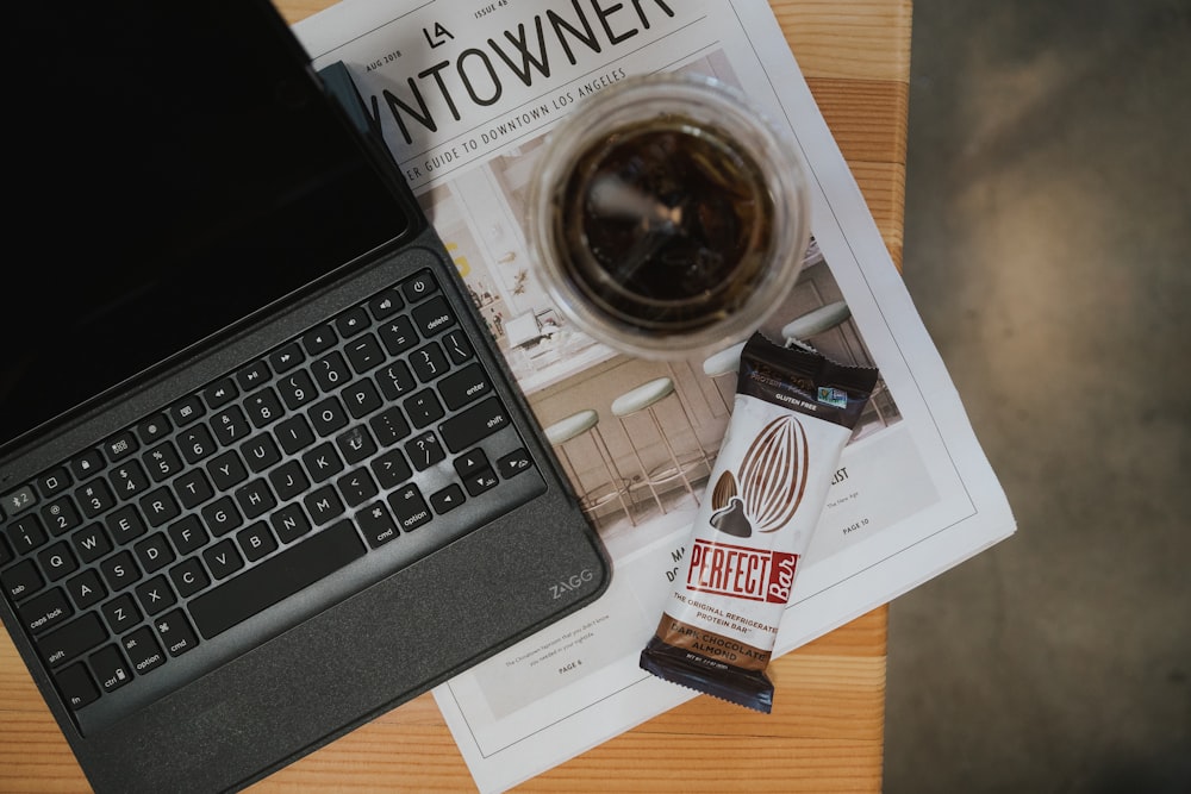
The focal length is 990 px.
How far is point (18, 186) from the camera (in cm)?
37.5
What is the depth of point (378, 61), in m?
0.478
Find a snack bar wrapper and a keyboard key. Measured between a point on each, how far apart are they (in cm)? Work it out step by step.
Snack bar wrapper: pixel (755, 519), depth ~ 47.6 cm
Keyboard key: pixel (275, 579), depth ~ 46.6 cm
Difference in the image plane ~ 22.8 cm
Depth difference = 47.6 - 46.6 = 1.0 cm
Straight-line distance = sqrt(difference in the image plane**2 + depth difference**2) = sqrt(22.8**2 + 1.0**2) = 22.8 cm
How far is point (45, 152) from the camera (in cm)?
37.0
